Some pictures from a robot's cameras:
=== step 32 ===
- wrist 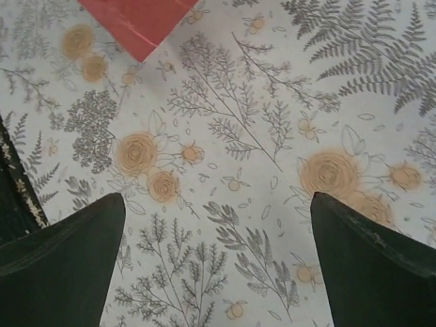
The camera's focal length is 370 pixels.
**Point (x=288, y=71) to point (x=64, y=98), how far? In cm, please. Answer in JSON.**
{"answer_cm": 22.6}

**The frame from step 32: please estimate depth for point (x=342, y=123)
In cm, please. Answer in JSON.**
{"answer_cm": 29.8}

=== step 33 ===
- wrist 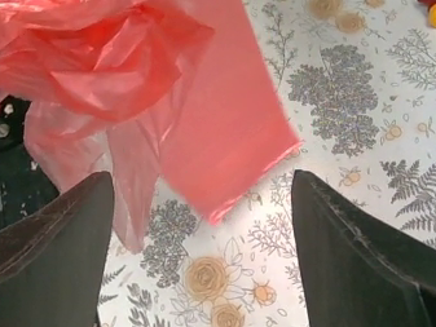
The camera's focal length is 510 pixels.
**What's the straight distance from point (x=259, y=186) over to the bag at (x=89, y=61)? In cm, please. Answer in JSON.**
{"answer_cm": 38.4}

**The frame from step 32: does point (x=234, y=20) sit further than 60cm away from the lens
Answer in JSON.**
{"answer": false}

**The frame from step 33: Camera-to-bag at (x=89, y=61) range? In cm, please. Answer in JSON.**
{"answer_cm": 12.0}

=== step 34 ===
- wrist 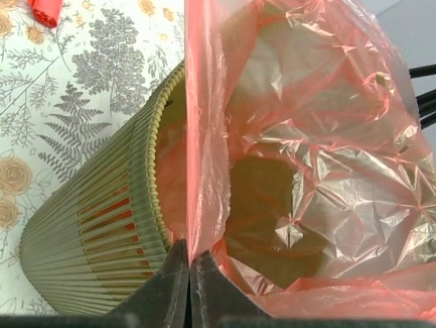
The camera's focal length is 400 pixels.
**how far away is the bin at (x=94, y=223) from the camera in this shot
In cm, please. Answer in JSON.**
{"answer_cm": 21.9}

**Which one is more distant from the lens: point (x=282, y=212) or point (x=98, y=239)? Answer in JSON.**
{"answer": "point (x=282, y=212)"}

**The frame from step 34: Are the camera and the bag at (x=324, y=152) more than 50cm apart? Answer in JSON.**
{"answer": false}

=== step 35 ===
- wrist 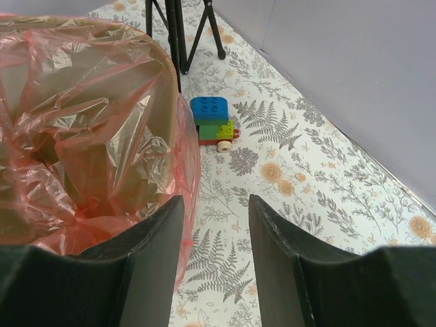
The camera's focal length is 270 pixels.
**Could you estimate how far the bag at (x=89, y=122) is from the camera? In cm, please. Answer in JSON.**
{"answer_cm": 22.5}

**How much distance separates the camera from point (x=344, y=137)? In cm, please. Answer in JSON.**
{"answer_cm": 55.8}

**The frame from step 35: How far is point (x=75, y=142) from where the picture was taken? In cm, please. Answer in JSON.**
{"answer_cm": 21.6}

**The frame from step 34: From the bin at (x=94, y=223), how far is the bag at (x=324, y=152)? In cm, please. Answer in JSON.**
{"answer_cm": 17.3}

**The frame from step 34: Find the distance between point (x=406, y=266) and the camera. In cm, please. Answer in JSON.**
{"answer_cm": 29.3}

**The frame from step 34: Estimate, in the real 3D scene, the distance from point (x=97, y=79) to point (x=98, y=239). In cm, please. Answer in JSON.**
{"answer_cm": 33.3}

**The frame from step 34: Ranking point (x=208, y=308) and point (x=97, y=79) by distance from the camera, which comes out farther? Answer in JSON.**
{"answer": "point (x=97, y=79)"}

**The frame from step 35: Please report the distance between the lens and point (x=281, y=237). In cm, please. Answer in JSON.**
{"answer_cm": 8.8}

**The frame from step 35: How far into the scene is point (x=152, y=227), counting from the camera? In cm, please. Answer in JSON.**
{"answer_cm": 9.7}

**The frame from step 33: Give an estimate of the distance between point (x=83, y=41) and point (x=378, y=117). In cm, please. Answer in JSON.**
{"answer_cm": 41.8}

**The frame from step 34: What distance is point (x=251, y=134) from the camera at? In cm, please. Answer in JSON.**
{"answer_cm": 28.6}

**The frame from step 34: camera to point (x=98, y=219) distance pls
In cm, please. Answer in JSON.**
{"answer_cm": 21.5}

